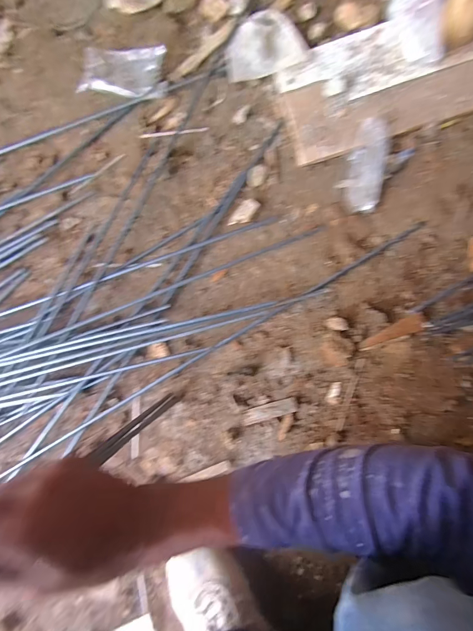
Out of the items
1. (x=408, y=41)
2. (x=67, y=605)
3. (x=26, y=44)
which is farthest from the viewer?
(x=26, y=44)

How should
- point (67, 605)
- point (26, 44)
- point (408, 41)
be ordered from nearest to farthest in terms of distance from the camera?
1. point (408, 41)
2. point (67, 605)
3. point (26, 44)

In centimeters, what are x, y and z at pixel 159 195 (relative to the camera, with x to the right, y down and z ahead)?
(-12.5, -19.4, 50.8)

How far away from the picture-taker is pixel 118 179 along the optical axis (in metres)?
0.521

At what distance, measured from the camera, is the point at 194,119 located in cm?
50.2

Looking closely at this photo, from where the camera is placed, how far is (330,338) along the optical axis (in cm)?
46.4

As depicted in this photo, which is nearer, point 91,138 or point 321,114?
point 321,114

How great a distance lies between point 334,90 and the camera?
1.534 ft

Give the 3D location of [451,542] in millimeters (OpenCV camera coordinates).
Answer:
(131, 139, 191)

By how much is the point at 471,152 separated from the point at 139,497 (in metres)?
0.603

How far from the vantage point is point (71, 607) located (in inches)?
19.07

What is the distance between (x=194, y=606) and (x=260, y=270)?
47.5 centimetres

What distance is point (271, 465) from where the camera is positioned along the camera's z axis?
25.2cm

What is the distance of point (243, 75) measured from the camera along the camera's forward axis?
1.577 feet

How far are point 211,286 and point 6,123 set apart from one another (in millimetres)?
454

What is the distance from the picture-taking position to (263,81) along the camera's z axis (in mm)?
493

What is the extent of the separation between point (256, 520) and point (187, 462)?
0.907ft

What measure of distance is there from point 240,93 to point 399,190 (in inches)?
11.49

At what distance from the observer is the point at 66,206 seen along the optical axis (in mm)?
523

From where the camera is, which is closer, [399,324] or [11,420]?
[399,324]

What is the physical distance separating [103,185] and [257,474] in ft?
1.647

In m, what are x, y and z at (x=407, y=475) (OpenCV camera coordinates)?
(0.118, 0.111, 0.217)
